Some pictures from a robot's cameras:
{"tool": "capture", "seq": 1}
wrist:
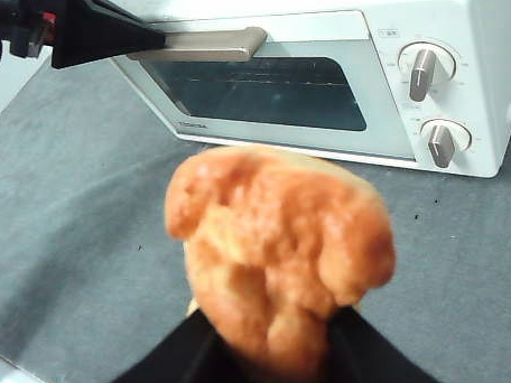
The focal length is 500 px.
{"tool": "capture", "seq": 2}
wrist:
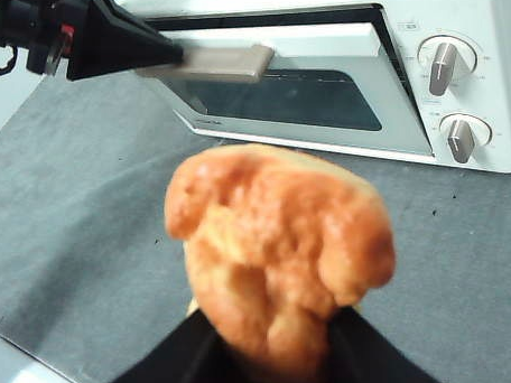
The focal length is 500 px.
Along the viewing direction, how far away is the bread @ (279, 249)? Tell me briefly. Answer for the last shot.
Roughly 0.090 m.

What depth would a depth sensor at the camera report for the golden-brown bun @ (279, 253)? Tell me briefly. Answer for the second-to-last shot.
I'd say 0.091 m.

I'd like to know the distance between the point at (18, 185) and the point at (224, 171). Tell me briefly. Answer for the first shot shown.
Approximately 0.738 m.

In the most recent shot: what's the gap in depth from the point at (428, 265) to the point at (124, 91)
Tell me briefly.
0.378 m more distance.

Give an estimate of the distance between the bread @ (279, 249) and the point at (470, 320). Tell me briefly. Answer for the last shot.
About 0.333 m apart.

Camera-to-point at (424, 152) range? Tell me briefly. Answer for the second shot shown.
Looks like 0.424 m.

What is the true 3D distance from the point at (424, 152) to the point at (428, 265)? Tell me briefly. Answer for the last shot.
Estimated: 0.094 m.

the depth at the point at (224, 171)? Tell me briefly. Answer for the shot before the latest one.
It's roughly 0.096 m from the lens.

